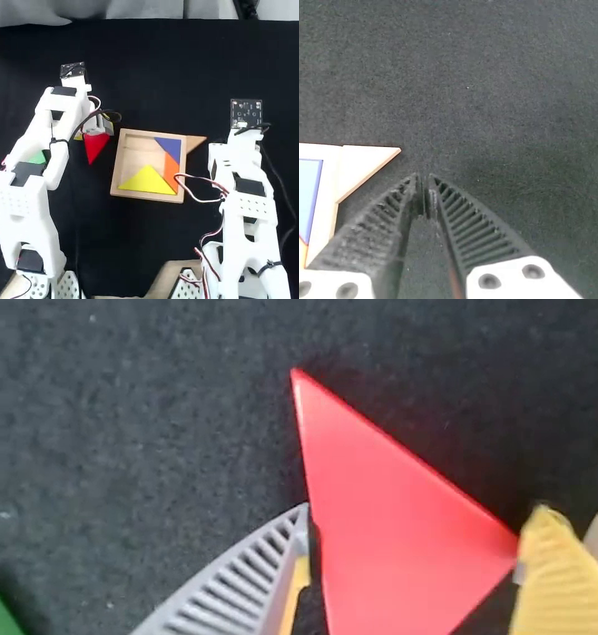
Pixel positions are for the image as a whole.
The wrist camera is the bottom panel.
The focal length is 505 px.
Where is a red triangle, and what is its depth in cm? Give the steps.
Pixel: (390, 527)
Edge pixels: (319, 544), (495, 517)
Size in pixels = √((495 − 319)² + (544 − 517)²) = 178 px
Actual size ≈ 4.0 cm
Depth = focal length × actual size / size in pixels = 505 × 4.0 / 178 = 11.3 cm
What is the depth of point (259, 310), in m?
0.095
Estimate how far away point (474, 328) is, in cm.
9.9
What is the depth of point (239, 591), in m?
0.095
